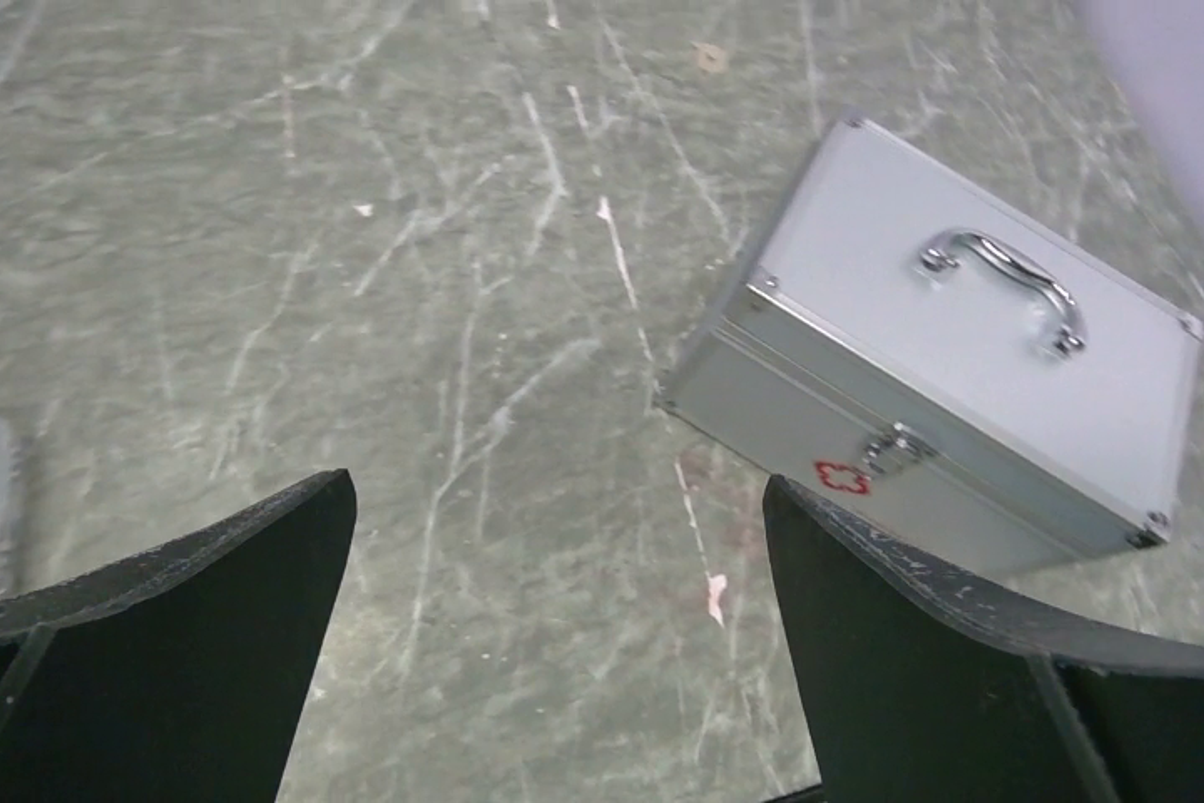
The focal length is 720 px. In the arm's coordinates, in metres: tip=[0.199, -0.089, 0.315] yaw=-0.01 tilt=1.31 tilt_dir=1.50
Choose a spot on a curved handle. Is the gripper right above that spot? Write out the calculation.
Curved handle: at (1004, 258)
Where the gripper would land: (456, 637)
Offset right in the image ≈ 0.273 m
Offset up in the image ≈ 0.195 m
Image right, in the arm's axes = (cos(yaw), sin(yaw)) = (cos(-0.01), sin(-0.01)) = (1.000, -0.010)
Image up, in the arm's axes = (-sin(yaw), cos(yaw)) = (0.010, 1.000)
Move = offset right × image right + offset up × image up = 0.273 × (1.000, -0.010) + 0.195 × (0.010, 1.000) = (0.275, 0.192) m
New position = tip + move = (0.199, -0.089) + (0.275, 0.192) = (0.474, 0.103) m
Distance to move = √(0.275² + 0.192²) = 0.335 m
Lined up (within 0.02 m)? 0.335 ≥ 0.02, so no
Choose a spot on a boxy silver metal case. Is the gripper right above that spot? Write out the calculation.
Boxy silver metal case: at (930, 363)
Where the gripper would land: (456, 637)
Offset right in the image ≈ 0.219 m
Offset up in the image ≈ 0.126 m
Image right, in the arm's axes = (cos(yaw), sin(yaw)) = (cos(-0.01), sin(-0.01)) = (1.000, -0.010)
Image up, in the arm's axes = (-sin(yaw), cos(yaw)) = (0.010, 1.000)
Move = offset right × image right + offset up × image up = 0.219 × (1.000, -0.010) + 0.126 × (0.010, 1.000) = (0.220, 0.124) m
New position = tip + move = (0.199, -0.089) + (0.220, 0.124) = (0.419, 0.035) m
Distance to move = √(0.220² + 0.124²) = 0.253 m
Lined up (within 0.02 m)? 0.253 ≥ 0.02, so no
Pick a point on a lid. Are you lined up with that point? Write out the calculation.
Lid: at (940, 283)
Where the gripper would land: (456, 637)
Offset right in the image ≈ 0.234 m
Offset up in the image ≈ 0.176 m
Image right, in the arm's axes = (cos(yaw), sin(yaw)) = (cos(-0.01), sin(-0.01)) = (1.000, -0.010)
Image up, in the arm's axes = (-sin(yaw), cos(yaw)) = (0.010, 1.000)
Move = offset right × image right + offset up × image up = 0.234 × (1.000, -0.010) + 0.176 × (0.010, 1.000) = (0.236, 0.174) m
New position = tip + move = (0.199, -0.089) + (0.236, 0.174) = (0.435, 0.085) m
Distance to move = √(0.236² + 0.174²) = 0.293 m
Lined up (within 0.02 m)? 0.293 ≥ 0.02, so no
